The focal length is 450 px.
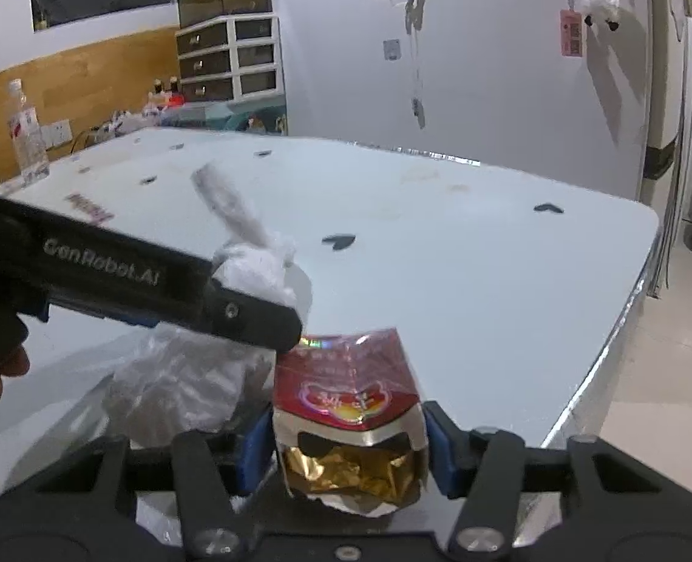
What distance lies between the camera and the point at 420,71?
3.512 ft

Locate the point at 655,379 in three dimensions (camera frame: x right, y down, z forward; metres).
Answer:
(0.949, 0.294, 1.123)

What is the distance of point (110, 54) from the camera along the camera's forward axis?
1.430m

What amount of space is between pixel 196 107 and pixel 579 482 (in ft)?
5.000

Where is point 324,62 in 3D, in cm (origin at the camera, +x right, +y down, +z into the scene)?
(-6.8, -67.6, 128.1)

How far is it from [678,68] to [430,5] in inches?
25.33

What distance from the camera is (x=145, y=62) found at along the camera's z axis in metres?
1.537

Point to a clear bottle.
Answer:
[27,134]

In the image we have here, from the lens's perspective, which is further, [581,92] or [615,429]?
[615,429]

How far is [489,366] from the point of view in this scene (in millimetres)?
207

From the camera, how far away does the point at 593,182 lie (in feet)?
2.872

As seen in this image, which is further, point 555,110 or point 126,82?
point 126,82

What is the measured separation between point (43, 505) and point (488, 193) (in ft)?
1.396

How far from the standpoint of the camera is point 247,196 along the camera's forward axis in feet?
1.552

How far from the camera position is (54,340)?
26.3 cm

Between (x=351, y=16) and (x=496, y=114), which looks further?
(x=351, y=16)

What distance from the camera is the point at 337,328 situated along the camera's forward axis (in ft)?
0.816

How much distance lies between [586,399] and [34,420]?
28.5cm
